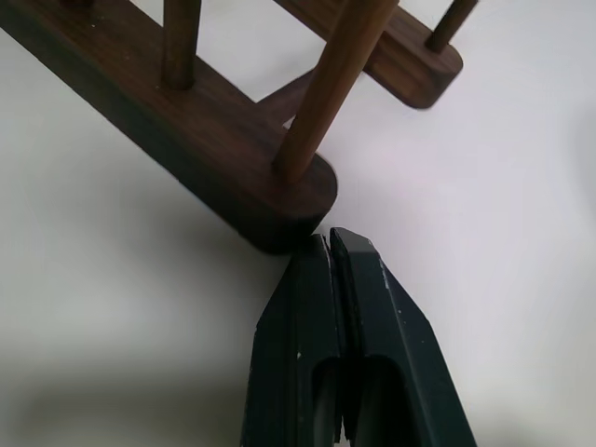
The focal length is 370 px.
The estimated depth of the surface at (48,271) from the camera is 0.081 m.
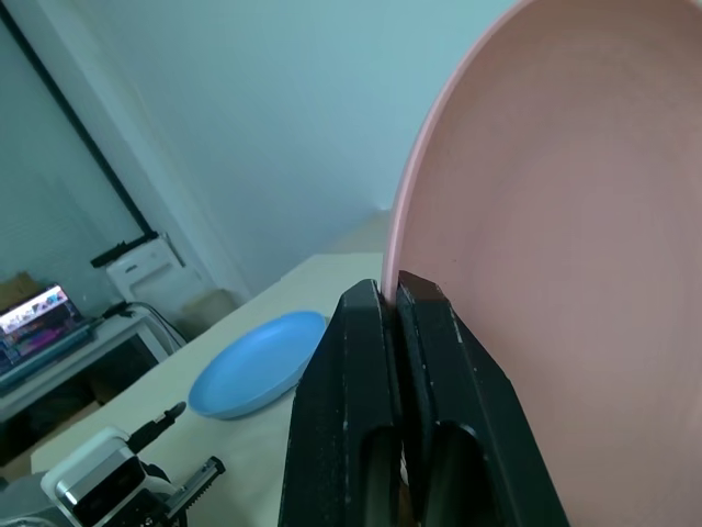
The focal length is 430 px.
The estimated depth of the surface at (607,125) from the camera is 0.138 m.
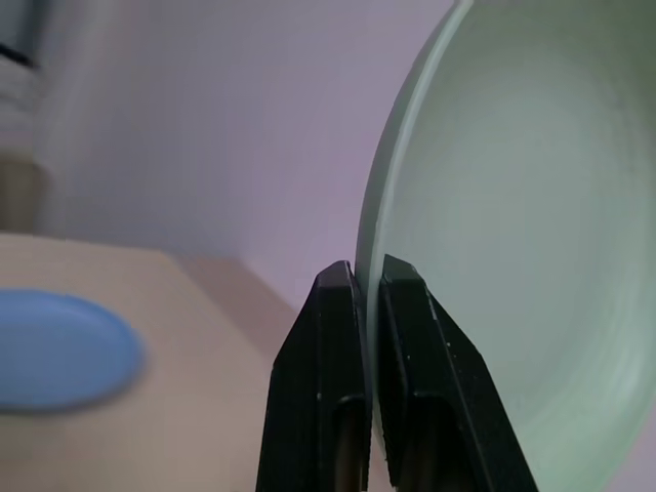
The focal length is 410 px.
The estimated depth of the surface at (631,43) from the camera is 0.140 m.
